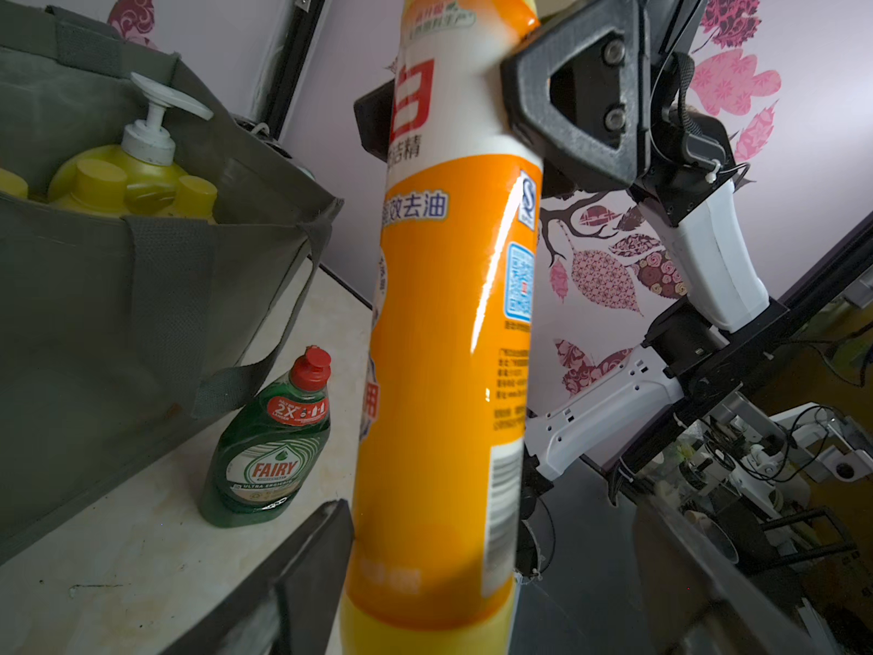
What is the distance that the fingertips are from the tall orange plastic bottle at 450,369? 3.9 cm
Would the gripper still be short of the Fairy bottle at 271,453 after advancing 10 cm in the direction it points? yes
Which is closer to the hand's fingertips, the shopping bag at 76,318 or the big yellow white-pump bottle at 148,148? the shopping bag
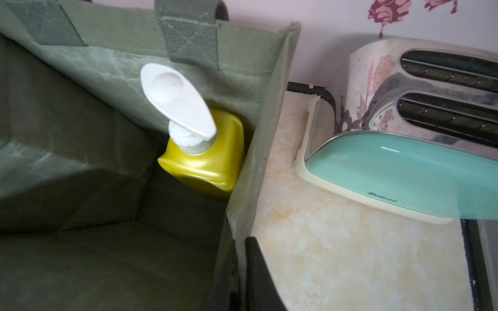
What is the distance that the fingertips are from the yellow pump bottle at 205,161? 8.3 cm
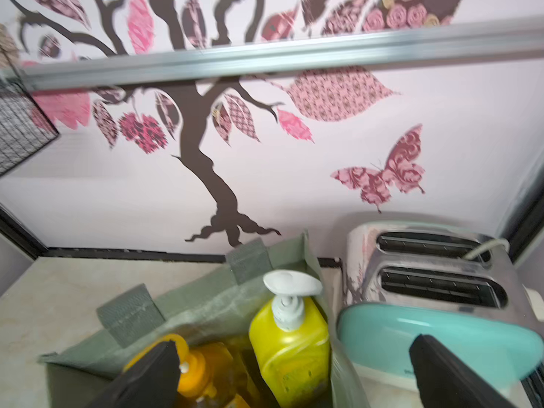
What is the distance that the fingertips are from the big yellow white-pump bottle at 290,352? 20.0 cm
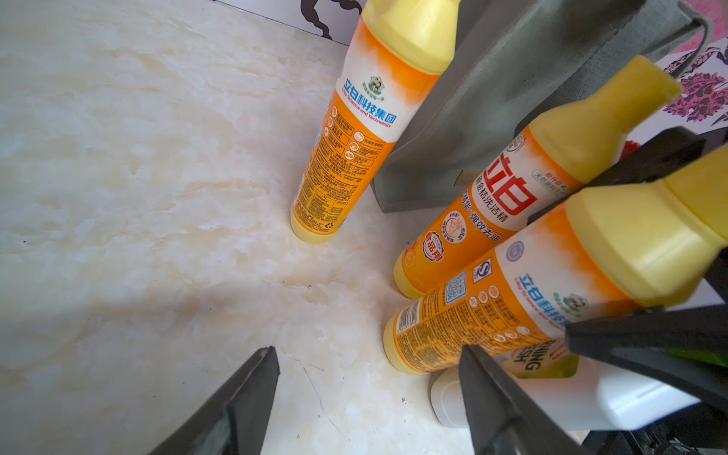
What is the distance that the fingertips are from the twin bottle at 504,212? 13.5 cm
